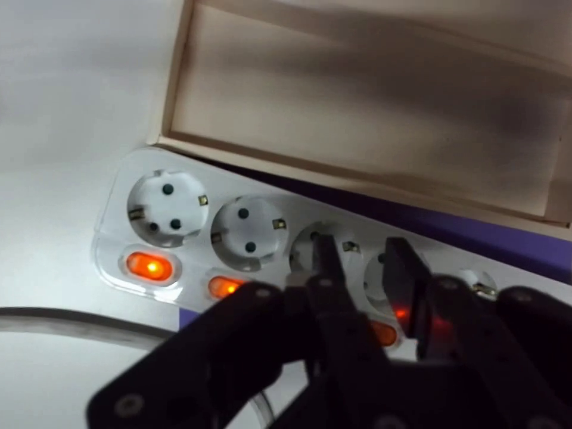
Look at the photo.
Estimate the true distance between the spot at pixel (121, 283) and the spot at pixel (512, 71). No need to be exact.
252 mm.
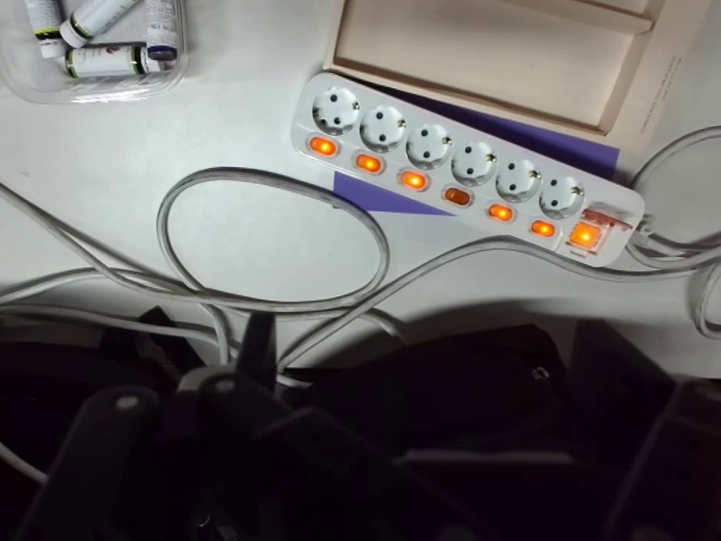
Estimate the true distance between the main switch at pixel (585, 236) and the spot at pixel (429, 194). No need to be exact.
147 mm.
